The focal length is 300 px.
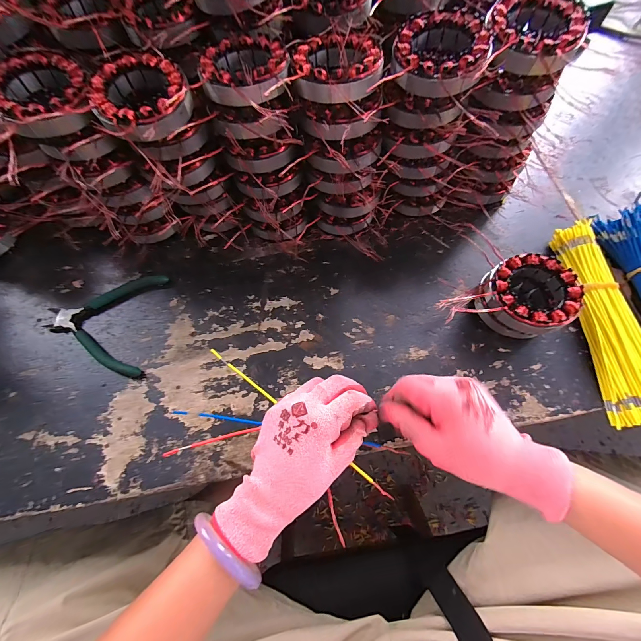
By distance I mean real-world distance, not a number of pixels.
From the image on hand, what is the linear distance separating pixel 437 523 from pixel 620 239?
2.347 ft

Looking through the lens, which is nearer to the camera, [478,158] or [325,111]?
[325,111]

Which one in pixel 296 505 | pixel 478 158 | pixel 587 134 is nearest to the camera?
pixel 296 505

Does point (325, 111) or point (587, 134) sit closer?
point (325, 111)

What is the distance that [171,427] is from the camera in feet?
1.076

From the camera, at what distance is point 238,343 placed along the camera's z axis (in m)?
0.368

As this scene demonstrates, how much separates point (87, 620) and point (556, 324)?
0.555 metres

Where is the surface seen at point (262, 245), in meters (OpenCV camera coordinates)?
(-0.082, -0.106, 0.430)

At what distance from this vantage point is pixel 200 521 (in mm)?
238

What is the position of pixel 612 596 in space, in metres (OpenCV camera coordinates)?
(0.294, 0.277, 0.305)

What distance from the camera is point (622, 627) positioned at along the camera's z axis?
28.8 cm

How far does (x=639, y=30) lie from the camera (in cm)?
59.7

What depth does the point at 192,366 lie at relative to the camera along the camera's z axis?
1.172ft

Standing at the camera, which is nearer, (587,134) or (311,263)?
(311,263)

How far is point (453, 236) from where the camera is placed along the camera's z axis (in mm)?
423

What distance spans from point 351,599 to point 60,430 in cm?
53.0

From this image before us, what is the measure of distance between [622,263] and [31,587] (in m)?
0.770

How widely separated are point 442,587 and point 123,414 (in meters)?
0.423

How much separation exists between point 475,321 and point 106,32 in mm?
532

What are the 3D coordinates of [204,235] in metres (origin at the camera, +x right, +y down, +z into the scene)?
(-0.167, -0.123, 0.439)

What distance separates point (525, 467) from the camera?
0.222 m

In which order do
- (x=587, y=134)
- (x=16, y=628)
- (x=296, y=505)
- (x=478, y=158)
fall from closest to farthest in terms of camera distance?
1. (x=296, y=505)
2. (x=16, y=628)
3. (x=478, y=158)
4. (x=587, y=134)

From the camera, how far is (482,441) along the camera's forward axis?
22.8 centimetres
